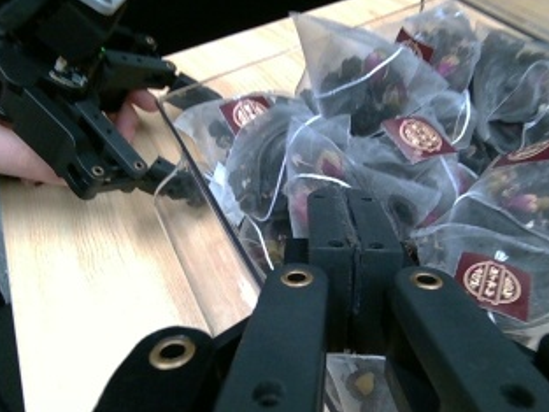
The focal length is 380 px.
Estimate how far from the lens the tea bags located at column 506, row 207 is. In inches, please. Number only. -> 4.5
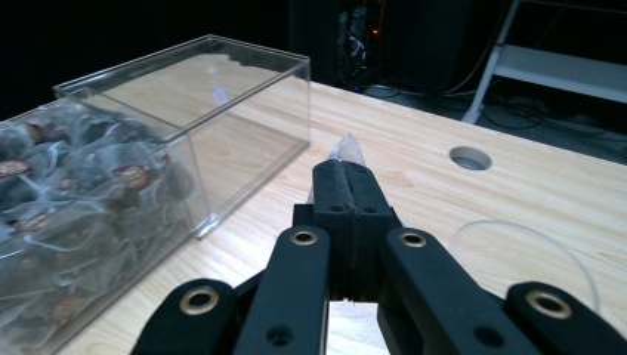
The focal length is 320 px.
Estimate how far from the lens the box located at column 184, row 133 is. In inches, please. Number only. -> 9.2
